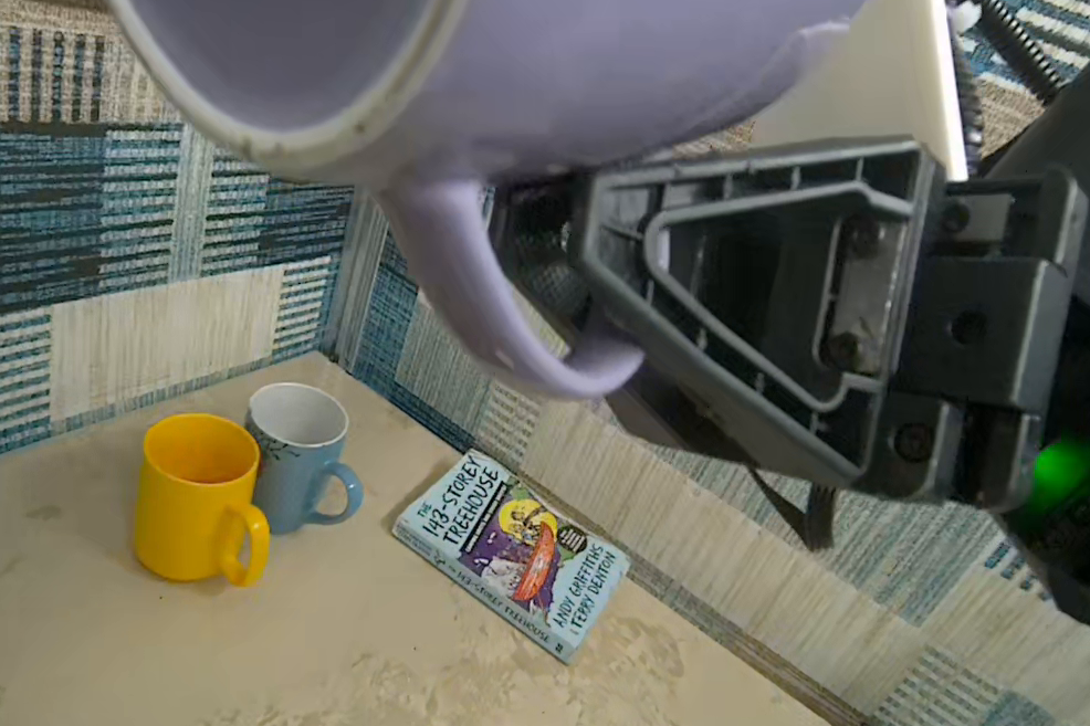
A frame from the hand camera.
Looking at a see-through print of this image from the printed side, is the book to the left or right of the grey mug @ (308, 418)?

right

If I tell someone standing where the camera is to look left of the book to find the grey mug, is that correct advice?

yes

